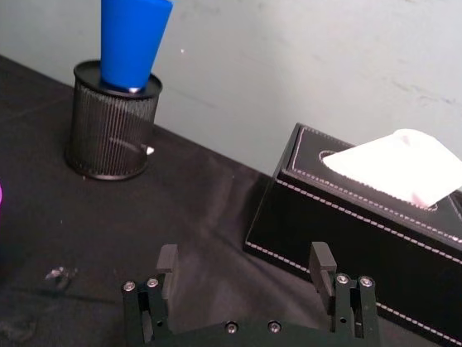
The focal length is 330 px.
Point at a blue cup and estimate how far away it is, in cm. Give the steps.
Position in the image: (135, 15)
Endpoints: (101, 30), (158, 47)
Size in the image = √((158 − 101)² + (47 − 30)²) = 59 px
True size ≈ 5.0 cm
Depth = focal length × true size / size in the image = 330 × 5.0 / 59 = 28.0 cm
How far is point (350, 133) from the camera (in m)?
0.637
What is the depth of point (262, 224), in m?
0.285
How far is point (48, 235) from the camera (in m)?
0.253
